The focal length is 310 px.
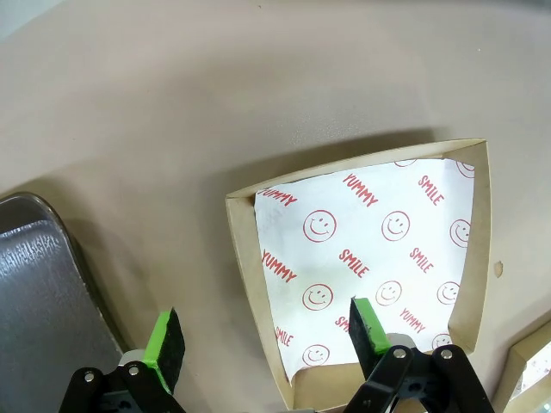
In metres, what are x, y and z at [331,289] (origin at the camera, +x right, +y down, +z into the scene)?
(0.037, 0.046, 0.181)

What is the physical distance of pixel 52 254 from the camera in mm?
154

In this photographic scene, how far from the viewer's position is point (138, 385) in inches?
3.10

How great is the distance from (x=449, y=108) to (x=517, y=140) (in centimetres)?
7.1

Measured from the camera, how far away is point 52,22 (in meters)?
0.128

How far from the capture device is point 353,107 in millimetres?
157

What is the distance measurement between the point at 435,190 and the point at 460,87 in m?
0.071

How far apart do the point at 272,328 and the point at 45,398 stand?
0.709 feet

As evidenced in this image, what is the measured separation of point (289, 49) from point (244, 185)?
0.076m

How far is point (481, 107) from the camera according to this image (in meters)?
0.163

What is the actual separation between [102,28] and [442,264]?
0.242m

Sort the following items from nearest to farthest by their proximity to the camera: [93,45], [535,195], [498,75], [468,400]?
[468,400] → [93,45] → [498,75] → [535,195]

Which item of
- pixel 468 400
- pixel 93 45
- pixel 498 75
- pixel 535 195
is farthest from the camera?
pixel 535 195

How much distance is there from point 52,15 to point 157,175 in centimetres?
12.6

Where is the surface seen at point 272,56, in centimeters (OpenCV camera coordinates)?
(0.1, -8.1, 14.7)

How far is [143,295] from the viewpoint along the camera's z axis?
173mm

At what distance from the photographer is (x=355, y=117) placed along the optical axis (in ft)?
0.521

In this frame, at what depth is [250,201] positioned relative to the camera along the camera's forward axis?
0.527ft

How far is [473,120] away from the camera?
0.164 metres

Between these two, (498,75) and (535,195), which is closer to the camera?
(498,75)

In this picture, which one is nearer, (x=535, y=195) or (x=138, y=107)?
(x=138, y=107)

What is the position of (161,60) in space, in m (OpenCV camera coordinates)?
(-0.056, -0.079, 0.143)
